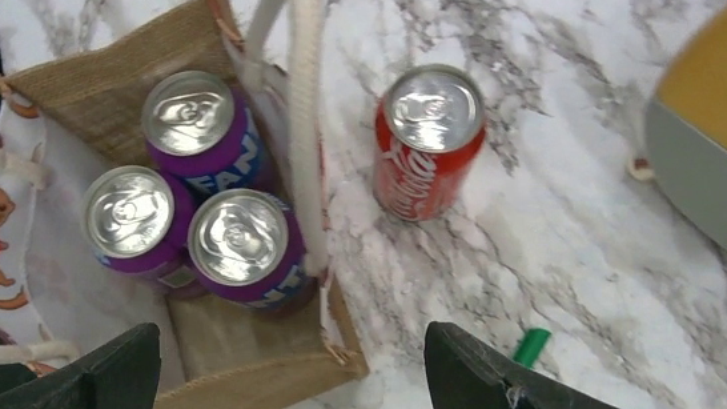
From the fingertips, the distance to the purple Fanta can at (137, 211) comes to 176 millimeters.
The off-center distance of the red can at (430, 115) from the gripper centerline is 72 millimeters right.
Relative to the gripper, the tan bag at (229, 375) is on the left.
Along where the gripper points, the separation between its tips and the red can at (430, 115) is 165 millimeters.
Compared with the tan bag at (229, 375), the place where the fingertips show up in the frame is higher.
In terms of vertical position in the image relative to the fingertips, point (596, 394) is further down.
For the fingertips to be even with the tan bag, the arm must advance 29 millimeters.
